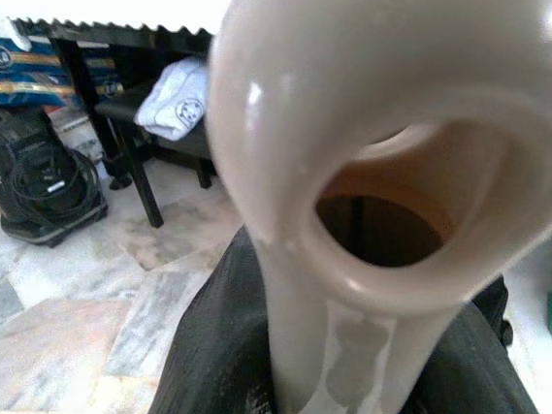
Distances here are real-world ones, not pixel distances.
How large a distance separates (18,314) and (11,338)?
0.245ft

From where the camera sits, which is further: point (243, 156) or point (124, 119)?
point (124, 119)

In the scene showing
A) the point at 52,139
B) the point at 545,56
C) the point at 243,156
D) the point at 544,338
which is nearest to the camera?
the point at 545,56

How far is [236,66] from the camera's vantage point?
115mm

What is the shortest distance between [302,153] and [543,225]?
0.067 metres

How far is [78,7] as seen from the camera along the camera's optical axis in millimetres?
934

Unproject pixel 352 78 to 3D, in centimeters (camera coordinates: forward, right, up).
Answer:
(9.5, 1.9, 3.1)

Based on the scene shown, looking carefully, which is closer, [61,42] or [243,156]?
[243,156]

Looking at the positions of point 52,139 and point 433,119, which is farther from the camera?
point 52,139

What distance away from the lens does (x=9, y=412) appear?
0.878 metres

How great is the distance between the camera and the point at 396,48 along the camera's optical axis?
0.090m

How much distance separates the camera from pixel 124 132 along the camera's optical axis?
1075 millimetres

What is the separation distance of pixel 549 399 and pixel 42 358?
113.2 centimetres

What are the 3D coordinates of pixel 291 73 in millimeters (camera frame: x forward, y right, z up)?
(101, 4, 35)

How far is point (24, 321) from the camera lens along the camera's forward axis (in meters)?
1.060

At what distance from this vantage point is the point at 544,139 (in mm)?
92

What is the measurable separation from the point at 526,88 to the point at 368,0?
0.041 metres

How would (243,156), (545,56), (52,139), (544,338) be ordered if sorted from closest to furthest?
(545,56) → (243,156) → (544,338) → (52,139)

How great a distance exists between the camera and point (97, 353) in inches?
37.94

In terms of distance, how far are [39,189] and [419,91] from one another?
1.285 meters

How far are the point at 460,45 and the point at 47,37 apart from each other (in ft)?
4.374

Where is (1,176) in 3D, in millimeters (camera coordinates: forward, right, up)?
(1151, -779, 86)

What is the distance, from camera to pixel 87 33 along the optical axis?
0.986 meters
